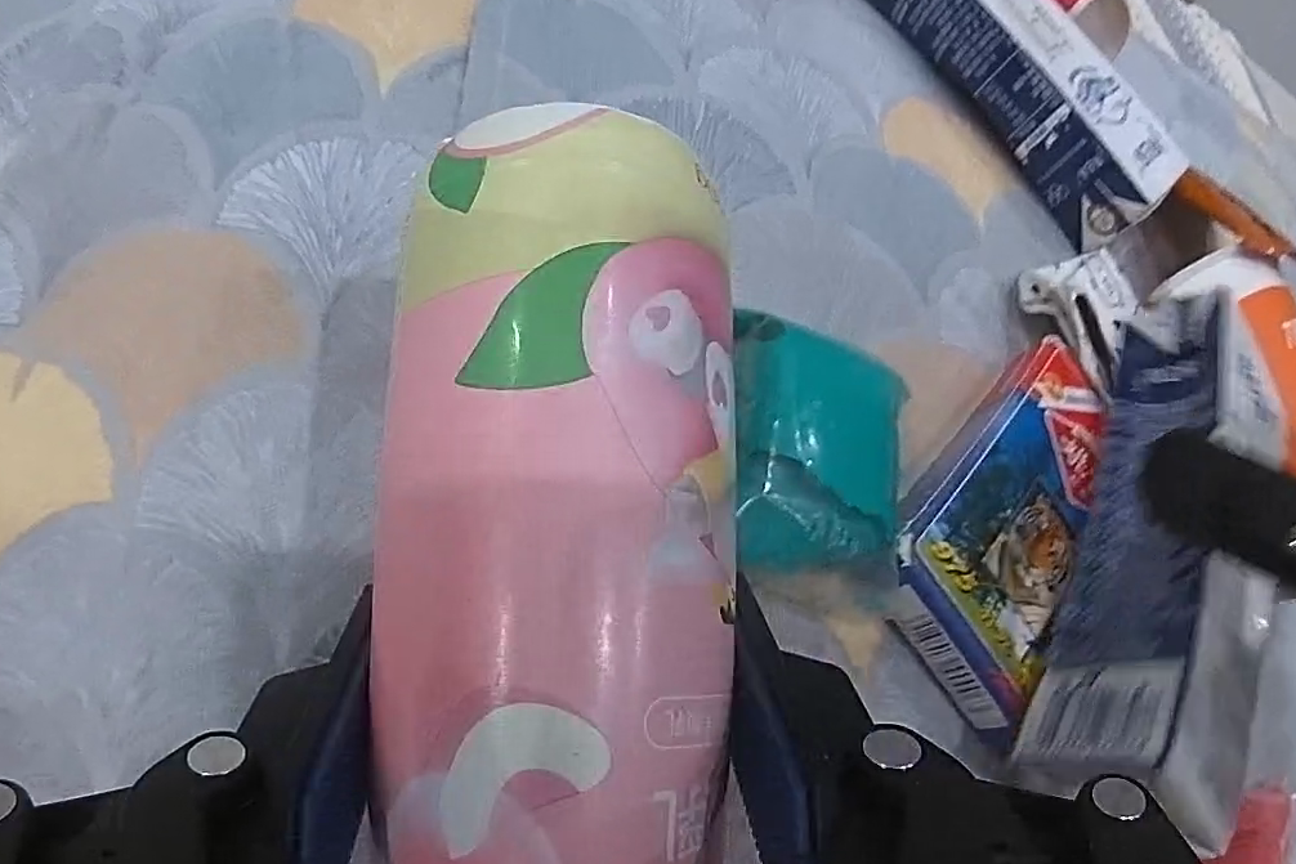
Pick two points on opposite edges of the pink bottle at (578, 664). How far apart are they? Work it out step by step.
Real size ≈ 4.3 cm
Edges: (373, 659), (731, 669)
Size in the image = sqrt((731 - 373)^2 + (669 - 659)^2) = 358 px
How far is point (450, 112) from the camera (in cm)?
17.6
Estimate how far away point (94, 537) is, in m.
0.123
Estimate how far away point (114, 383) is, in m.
0.134
